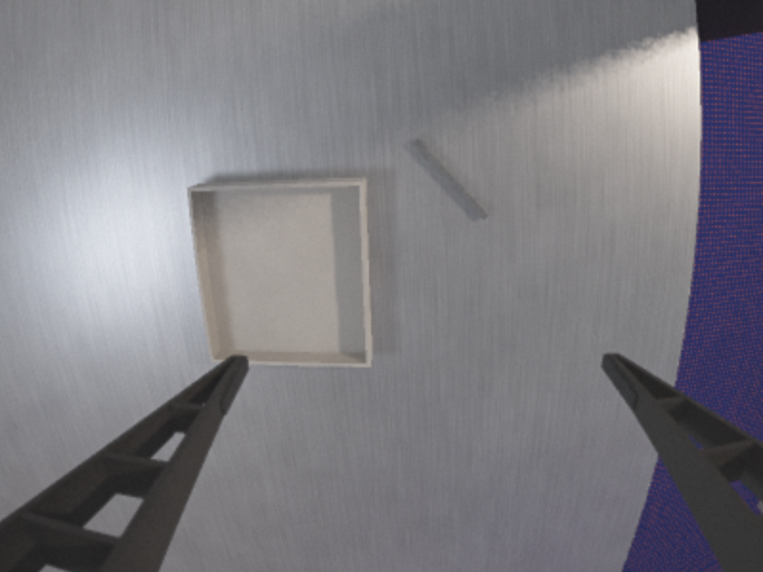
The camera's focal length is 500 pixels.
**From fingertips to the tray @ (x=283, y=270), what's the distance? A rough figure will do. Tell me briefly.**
The gap from the gripper tips to the tray @ (x=283, y=270) is around 22 centimetres.

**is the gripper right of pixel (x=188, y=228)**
yep

